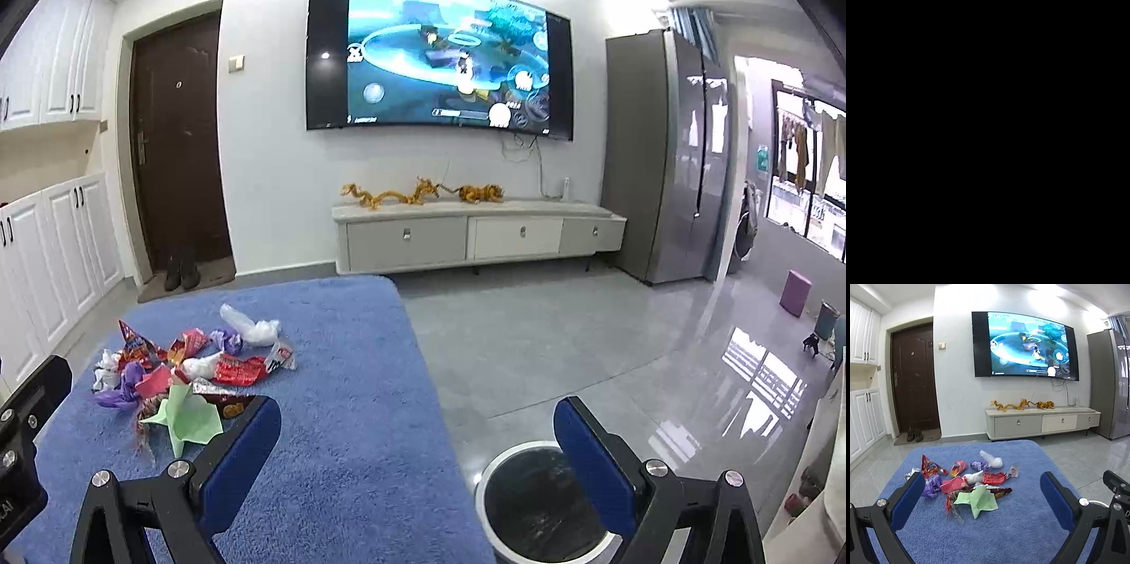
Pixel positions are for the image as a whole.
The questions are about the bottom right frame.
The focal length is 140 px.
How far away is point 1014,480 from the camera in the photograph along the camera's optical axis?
393 mm

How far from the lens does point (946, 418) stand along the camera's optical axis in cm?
174.6

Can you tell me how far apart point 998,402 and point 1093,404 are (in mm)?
1679

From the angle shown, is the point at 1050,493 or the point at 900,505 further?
the point at 1050,493

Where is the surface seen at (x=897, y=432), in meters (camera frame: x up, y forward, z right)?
(-0.134, 2.152, -1.687)

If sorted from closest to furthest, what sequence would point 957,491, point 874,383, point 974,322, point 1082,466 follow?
1. point 957,491
2. point 1082,466
3. point 974,322
4. point 874,383

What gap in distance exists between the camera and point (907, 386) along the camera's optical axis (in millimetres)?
2086

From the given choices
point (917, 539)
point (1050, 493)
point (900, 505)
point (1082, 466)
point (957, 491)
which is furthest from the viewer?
point (1082, 466)

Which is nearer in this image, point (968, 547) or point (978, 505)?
point (968, 547)

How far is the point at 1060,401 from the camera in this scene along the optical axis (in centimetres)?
189.1

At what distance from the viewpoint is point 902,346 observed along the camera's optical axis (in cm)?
186.1

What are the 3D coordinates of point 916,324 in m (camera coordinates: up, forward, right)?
(1.786, 1.748, -1.252)

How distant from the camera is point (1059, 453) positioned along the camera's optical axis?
1412 mm

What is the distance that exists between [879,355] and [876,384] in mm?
513

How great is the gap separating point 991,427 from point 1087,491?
116.1 centimetres

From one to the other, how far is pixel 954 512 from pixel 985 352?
1608mm

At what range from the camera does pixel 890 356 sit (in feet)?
6.01

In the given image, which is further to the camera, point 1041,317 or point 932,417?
point 932,417

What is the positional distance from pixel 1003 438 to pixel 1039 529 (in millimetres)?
1377

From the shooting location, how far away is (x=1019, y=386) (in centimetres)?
173.7

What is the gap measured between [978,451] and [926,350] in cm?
221.7

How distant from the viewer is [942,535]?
0.21m

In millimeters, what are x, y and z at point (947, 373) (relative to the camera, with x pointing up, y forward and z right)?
(629, 1579, -514)
